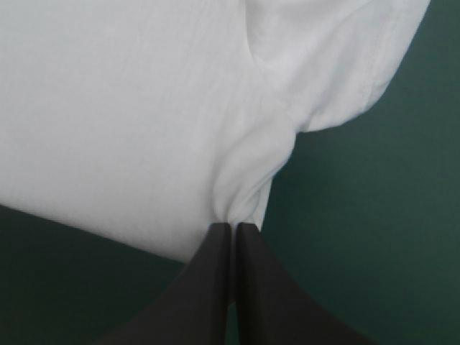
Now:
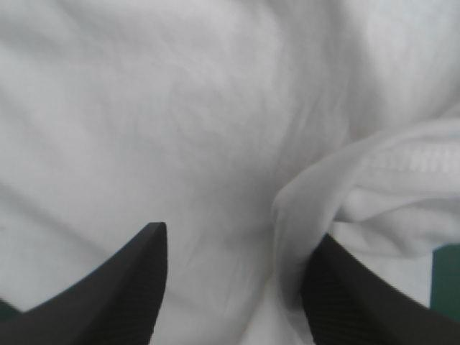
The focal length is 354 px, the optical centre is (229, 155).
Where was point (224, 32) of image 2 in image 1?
out of view
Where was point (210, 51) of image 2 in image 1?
out of view
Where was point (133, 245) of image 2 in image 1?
on the gripper
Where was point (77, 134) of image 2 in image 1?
out of view
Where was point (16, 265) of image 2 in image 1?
out of view
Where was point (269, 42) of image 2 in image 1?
out of view
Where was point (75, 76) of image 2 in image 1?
out of view
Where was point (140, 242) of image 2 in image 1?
on the gripper
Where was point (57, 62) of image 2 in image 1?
out of view
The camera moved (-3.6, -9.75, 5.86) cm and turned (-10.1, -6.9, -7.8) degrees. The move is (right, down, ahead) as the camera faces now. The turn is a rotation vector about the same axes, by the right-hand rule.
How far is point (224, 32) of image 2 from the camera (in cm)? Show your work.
Match in image 1: out of view, so can't triangulate
Depth by eye ≈ 13.1 cm
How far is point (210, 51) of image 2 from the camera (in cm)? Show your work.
Match in image 1: out of view, so can't triangulate
Depth by eye ≈ 13.4 cm
